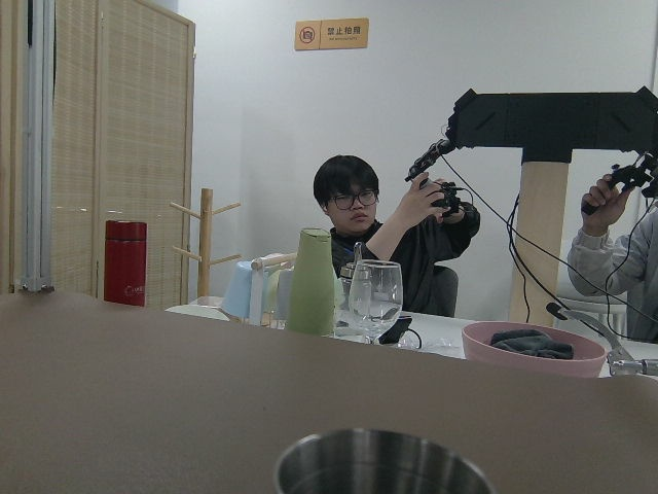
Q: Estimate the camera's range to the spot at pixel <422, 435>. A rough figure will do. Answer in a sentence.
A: Along the camera's viewing axis, the spot at pixel <422, 435> is 37 centimetres out.
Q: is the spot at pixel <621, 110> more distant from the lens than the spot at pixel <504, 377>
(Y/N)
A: Y
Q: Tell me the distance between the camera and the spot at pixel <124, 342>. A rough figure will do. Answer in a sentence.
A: The picture puts the spot at pixel <124, 342> at a depth of 55 centimetres.
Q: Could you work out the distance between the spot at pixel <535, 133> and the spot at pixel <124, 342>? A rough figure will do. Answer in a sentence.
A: The vector from the spot at pixel <535, 133> to the spot at pixel <124, 342> has a length of 93 centimetres.
